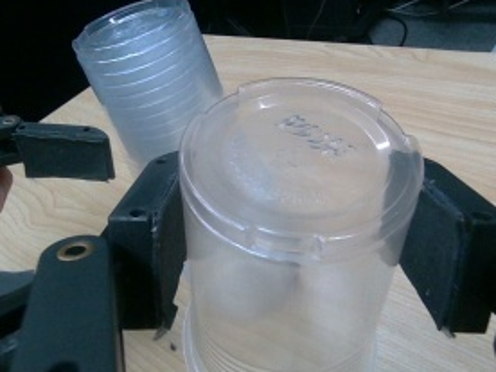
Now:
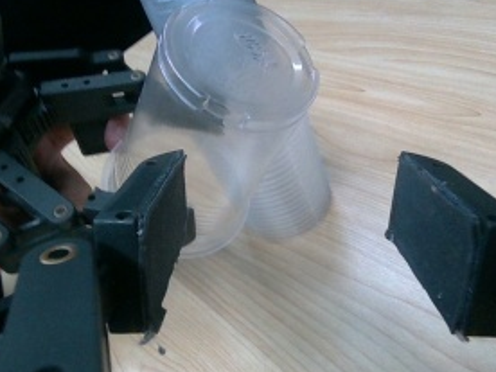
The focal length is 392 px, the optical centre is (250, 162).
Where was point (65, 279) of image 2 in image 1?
on the gripper
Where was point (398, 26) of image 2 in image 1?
[349, 83]
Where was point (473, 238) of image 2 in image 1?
on the gripper
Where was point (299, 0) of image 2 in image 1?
[249, 55]
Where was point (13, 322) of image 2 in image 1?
on the gripper
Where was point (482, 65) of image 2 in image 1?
[434, 125]
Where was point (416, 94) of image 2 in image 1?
hidden
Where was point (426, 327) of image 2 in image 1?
out of view
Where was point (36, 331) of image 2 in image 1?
on the gripper
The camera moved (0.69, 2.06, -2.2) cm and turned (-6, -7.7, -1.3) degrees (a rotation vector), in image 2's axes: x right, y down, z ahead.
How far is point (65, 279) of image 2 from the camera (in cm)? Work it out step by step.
Match in image 1: it moves with the camera, so can't triangulate
Depth by eye ≈ 6.1 cm
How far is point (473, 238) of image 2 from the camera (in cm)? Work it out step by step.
Match in image 1: it moves with the camera, so can't triangulate
Depth by eye ≈ 7.1 cm
